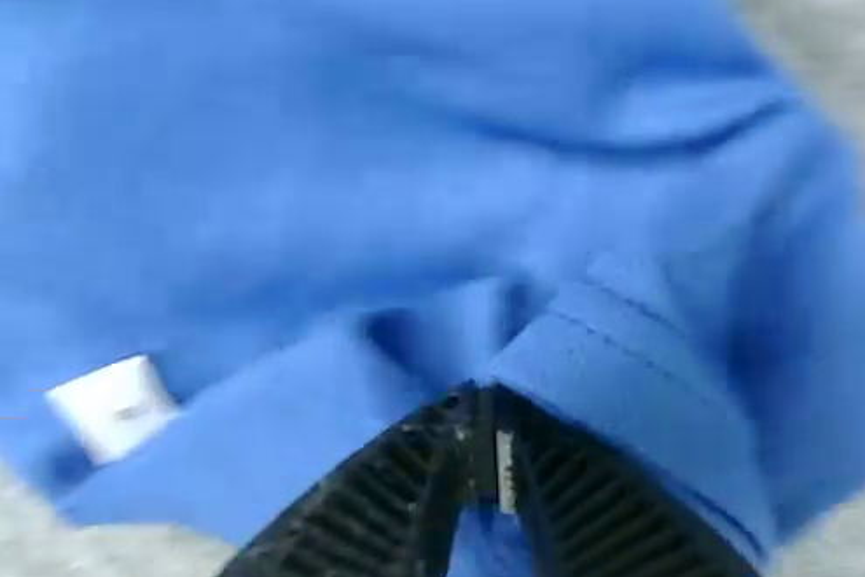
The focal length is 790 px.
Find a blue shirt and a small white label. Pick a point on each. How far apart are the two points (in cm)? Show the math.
Blue shirt: pixel (439, 151), depth ≈ 13.7 cm
Small white label: pixel (114, 406), depth ≈ 15.0 cm
Offset in the image plane ≈ 7.8 cm
Depth offset = 15.0 - 13.7 = 1.3 cm
Distance = sqrt(offset in the image plane^2 + depth offset^2) = sqrt(7.8^2 + 1.3^2) = 7.9 cm
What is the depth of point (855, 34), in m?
0.131
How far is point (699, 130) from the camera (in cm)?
13.2
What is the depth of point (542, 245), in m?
0.142
